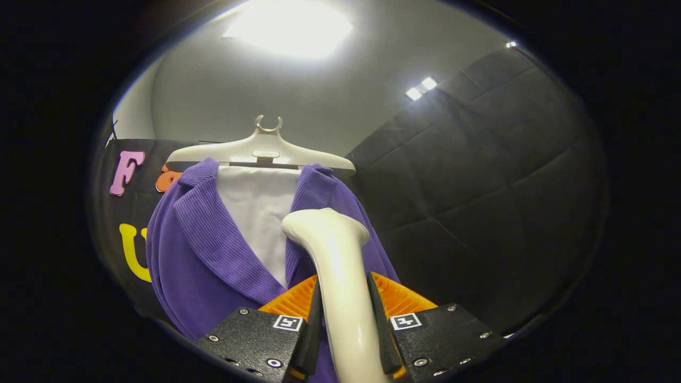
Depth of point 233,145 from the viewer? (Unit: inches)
10.0 inches
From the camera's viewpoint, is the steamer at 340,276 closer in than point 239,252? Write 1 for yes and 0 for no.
1
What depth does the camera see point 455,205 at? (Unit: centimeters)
52.4 centimeters
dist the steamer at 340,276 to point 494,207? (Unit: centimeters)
55.4 centimeters
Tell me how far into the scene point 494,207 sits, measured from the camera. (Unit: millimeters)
401 millimeters
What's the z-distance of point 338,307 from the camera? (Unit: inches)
3.6 inches
